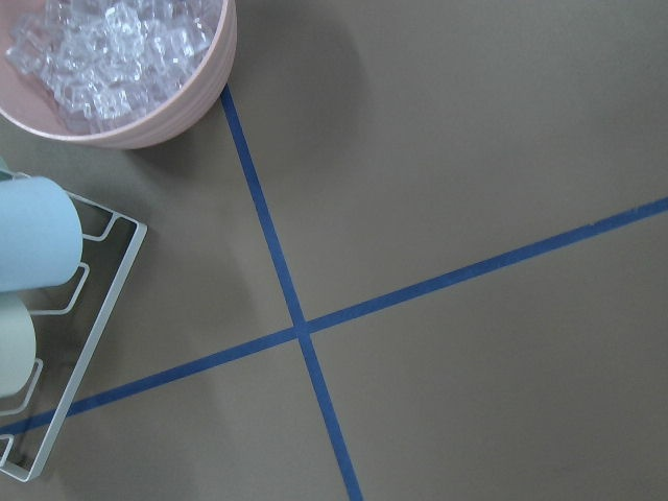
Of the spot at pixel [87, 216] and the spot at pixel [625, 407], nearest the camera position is the spot at pixel [625, 407].
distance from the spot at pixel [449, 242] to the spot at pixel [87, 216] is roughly 30.2 centimetres
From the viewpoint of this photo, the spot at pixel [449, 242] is 37.4 centimetres away.
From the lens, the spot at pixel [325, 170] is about 39.6 centimetres away.
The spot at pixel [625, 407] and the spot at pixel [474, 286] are 13.3 centimetres apart.
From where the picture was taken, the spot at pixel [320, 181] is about 39.5 centimetres away.
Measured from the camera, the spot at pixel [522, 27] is 38.9 centimetres away.
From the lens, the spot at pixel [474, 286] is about 36.7 centimetres away.
